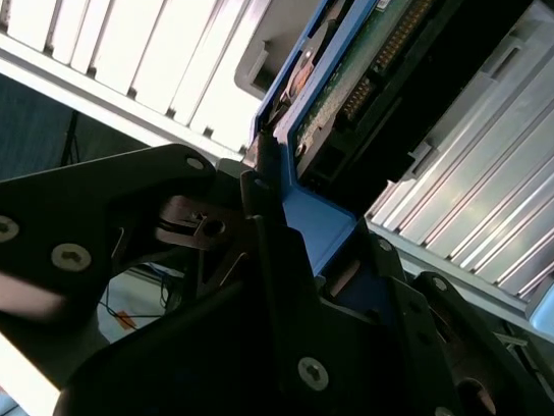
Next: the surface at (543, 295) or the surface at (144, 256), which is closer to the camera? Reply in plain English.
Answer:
The surface at (144, 256) is nearer the lens.
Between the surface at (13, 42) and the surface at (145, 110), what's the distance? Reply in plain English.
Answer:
It comes to 0.125 metres.
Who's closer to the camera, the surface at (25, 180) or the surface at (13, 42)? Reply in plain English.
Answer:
Going with the surface at (25, 180).
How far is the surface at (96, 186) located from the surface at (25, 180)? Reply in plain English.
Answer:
~0.013 metres
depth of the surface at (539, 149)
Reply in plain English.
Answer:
About 0.413 metres from the camera.
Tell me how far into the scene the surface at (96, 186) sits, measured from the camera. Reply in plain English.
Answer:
It's roughly 0.086 metres from the lens.
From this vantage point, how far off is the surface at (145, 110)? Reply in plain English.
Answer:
0.387 metres.
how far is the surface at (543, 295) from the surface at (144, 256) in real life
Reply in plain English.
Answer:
Estimated: 0.510 metres.
